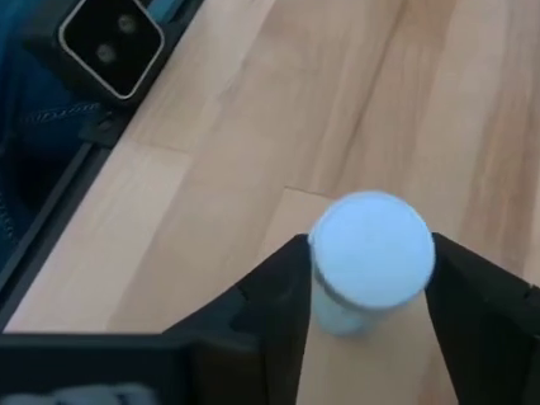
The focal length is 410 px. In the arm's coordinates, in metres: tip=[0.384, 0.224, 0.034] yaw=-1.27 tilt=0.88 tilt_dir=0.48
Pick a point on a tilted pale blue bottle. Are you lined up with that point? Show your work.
Tilted pale blue bottle: at (365, 259)
Spot straight below the gripper: (365, 248)
Error right in the picture ≈ 0.002 m
Error up in the picture ≈ -0.010 m
Picture right, in the arm's axes = (cos(yaw), sin(yaw)) = (cos(-1.27), sin(-1.27)) = (0.296, -0.955)
Picture up, in the arm's axes = (-sin(yaw), cos(yaw)) = (0.955, 0.296)
Move = error right * picture right + error up * picture up = 0.002 * (0.296, -0.955) + (-0.010) * (0.955, 0.296) = (-0.009, -0.005) m
Target = tip + move = (0.384, 0.224) + (-0.009, -0.005) = (0.375, 0.219) m
Length of the move = sqrt((-0.009)^2 + (-0.005)^2) = 0.010 m
Lined up (within 0.02 m)? 0.010 < 0.02, so yes
